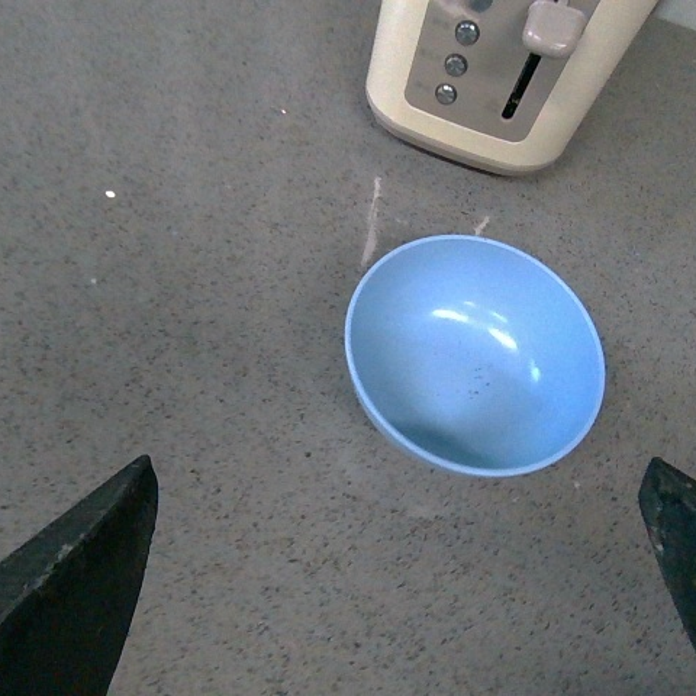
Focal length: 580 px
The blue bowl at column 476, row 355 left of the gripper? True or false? False
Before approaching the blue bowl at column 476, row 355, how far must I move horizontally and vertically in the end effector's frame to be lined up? Shift 0.07 m right and 0.10 m down.
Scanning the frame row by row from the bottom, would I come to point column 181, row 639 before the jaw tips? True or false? True.
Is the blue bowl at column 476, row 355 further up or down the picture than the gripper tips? The blue bowl at column 476, row 355 is further up in the picture.
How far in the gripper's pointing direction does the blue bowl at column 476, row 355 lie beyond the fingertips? The blue bowl at column 476, row 355 is 0.22 m ahead.
